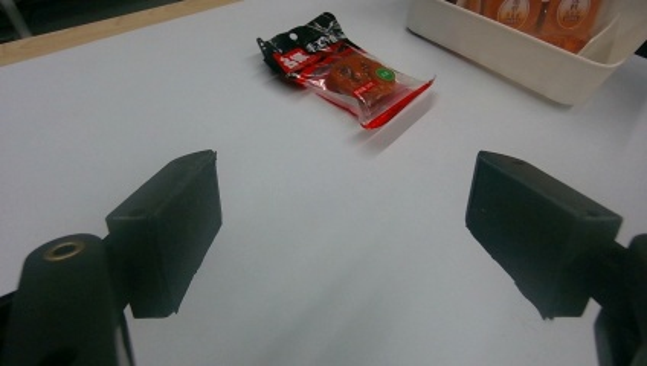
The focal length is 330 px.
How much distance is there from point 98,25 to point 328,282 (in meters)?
0.374

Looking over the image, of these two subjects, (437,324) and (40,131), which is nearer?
(437,324)

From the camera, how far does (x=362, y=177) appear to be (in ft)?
0.808

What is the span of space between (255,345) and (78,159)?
0.176 meters

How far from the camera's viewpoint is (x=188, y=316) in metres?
0.170

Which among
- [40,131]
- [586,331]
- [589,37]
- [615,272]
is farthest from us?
[589,37]

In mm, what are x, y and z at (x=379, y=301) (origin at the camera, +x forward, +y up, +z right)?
(188, -67, 32)

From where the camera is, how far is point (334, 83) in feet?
0.950

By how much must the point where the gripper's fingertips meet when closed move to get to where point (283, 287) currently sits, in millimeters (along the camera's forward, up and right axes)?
(79, -63, -27)

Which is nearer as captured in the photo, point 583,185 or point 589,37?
point 583,185

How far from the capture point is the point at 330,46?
344 mm

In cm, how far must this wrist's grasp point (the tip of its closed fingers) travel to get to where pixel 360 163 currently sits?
15.0

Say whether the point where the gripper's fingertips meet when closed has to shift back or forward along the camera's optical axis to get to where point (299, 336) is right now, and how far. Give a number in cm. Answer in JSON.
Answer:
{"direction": "forward", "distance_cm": 6.3}

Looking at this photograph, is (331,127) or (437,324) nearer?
(437,324)

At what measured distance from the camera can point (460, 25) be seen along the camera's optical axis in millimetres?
355

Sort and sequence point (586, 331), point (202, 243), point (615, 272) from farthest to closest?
point (586, 331) > point (202, 243) > point (615, 272)

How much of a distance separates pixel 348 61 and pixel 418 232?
0.176 metres

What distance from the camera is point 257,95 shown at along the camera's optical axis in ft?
0.965

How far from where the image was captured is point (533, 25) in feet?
1.157

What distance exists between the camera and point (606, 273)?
65 millimetres

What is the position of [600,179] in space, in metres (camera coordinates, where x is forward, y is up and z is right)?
(0.278, 0.004, 0.235)

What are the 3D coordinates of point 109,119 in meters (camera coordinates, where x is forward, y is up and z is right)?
(0.253, 0.049, -0.165)

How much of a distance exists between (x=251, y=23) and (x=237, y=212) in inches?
10.22

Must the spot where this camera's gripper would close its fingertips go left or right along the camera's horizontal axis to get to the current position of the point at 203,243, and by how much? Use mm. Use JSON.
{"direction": "left", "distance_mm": 36}

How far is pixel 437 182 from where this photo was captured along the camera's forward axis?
25.3 cm

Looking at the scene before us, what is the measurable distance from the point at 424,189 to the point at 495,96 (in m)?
0.168

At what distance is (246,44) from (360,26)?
14.7 centimetres
